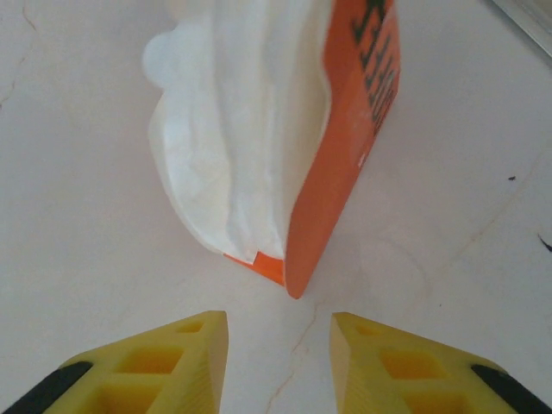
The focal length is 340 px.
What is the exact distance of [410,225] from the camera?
0.630ft

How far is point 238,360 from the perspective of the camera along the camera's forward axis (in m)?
0.198

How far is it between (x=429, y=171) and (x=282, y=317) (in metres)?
0.120

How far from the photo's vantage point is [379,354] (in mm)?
69

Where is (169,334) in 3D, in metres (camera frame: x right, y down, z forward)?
(-0.024, 0.029, 0.076)

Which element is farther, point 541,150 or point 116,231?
point 116,231

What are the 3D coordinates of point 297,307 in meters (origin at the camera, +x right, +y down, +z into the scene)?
(0.013, 0.058, 0.197)

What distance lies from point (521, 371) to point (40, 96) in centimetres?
35.1

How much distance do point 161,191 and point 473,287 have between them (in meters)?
0.193

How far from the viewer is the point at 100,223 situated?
225mm

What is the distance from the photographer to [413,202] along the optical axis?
0.193 metres

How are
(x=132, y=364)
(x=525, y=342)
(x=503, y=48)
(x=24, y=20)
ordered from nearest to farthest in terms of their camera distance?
(x=132, y=364)
(x=525, y=342)
(x=503, y=48)
(x=24, y=20)

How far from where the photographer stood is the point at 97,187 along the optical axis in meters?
0.229

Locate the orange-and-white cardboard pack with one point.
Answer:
(339, 146)

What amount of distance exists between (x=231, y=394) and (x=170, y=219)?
11.2 centimetres

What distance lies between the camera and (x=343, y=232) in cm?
19.8

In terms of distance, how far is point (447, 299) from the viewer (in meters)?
0.183

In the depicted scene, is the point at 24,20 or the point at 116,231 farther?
the point at 24,20
